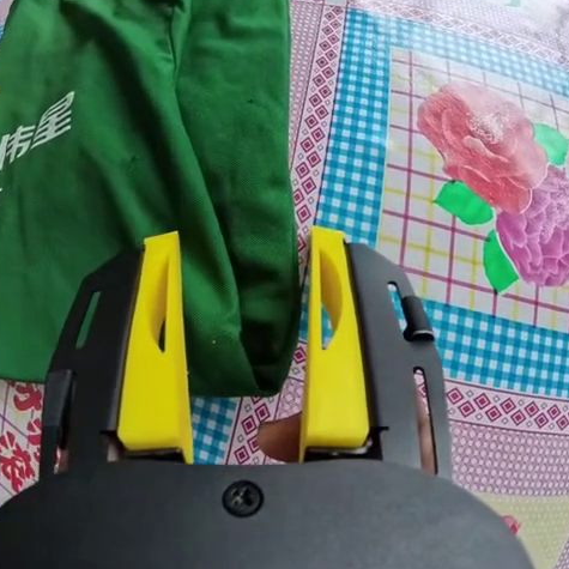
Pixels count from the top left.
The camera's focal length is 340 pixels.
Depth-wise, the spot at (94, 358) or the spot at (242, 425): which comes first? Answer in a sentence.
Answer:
Between the spot at (94, 358) and the spot at (242, 425), the one more in the foreground is the spot at (94, 358).
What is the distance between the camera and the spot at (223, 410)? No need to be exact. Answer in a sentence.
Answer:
The distance between the camera and the spot at (223, 410) comes out to 173 mm.
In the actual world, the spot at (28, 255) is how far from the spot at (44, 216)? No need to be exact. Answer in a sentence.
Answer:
The actual distance between the spot at (28, 255) and the spot at (44, 216) is close to 28 mm.
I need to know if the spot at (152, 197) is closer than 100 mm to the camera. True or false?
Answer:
false
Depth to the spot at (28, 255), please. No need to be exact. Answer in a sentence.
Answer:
The spot at (28, 255) sits 176 mm from the camera.
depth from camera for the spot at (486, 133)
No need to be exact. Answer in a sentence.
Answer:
Along the camera's viewing axis, the spot at (486, 133) is 179 mm out.
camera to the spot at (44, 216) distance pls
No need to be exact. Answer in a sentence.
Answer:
Measured from the camera, the spot at (44, 216) is 176 mm away.
